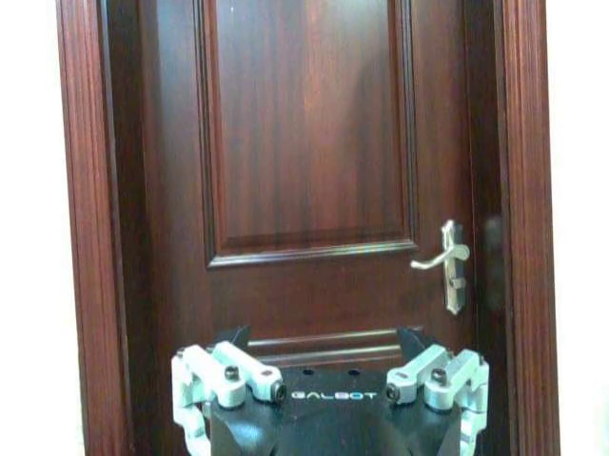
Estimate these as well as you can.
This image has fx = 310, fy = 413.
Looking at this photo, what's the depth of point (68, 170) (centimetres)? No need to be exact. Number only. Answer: 59
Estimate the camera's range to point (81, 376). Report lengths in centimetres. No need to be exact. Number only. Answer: 59
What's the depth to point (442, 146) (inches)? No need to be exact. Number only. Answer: 27
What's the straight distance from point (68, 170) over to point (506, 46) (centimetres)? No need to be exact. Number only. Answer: 84
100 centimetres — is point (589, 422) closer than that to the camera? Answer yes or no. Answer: Yes
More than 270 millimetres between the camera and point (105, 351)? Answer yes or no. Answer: Yes
